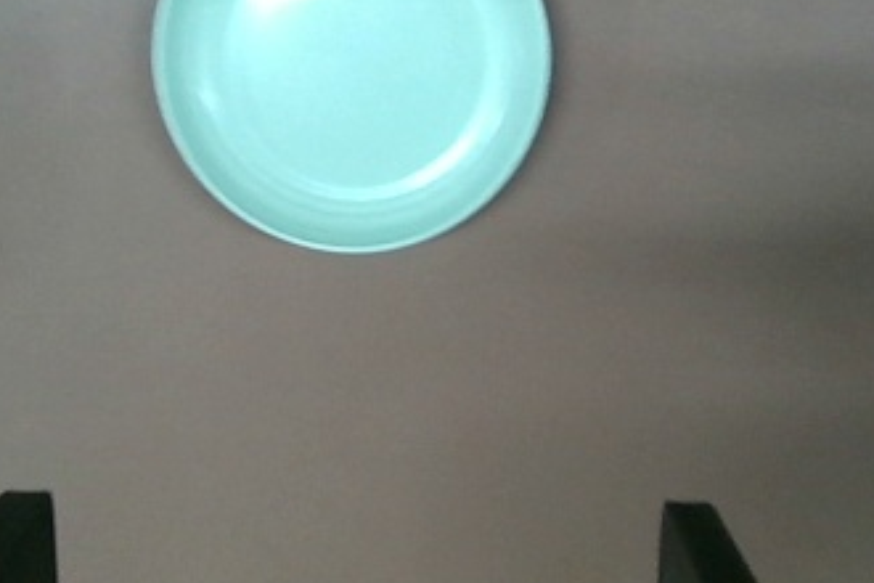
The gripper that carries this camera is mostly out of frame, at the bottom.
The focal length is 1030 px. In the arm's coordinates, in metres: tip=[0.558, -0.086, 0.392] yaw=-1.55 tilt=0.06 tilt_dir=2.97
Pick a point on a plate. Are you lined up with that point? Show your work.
Plate: pixel (353, 33)
Going straight down, the gripper lands at: (413, 182)
Error right in the picture ≈ -0.028 m
Error up in the picture ≈ 0.079 m
Picture right, in the arm's axes = (cos(yaw), sin(yaw)) = (cos(-1.55), sin(-1.55)) = (0.021, -1.000)
Picture up, in the arm's axes = (-sin(yaw), cos(yaw)) = (1.000, 0.021)
Move = error right · picture right + error up · picture up = -0.028 · (0.021, -1.000) + 0.079 · (1.000, 0.021) = (0.078, 0.030) m
Goal = tip + move = (0.558, -0.086) + (0.078, 0.030) = (0.636, -0.056) m
Distance to move = √(0.078² + 0.030²) = 0.084 m
Lined up (within 0.02 m)? 0.084 ≥ 0.02, so no
